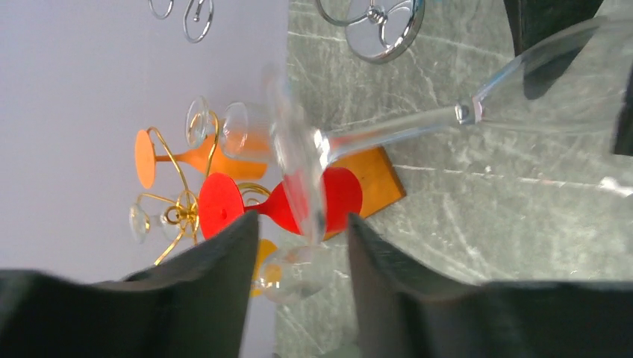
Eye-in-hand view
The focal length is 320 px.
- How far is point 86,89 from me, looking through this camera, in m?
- 0.481 m
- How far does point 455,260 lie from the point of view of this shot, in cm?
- 48.2 cm
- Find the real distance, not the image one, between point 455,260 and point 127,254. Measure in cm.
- 54.3 cm
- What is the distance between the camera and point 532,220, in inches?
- 16.1 in
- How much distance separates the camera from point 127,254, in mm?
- 555 mm
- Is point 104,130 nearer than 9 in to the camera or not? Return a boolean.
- False
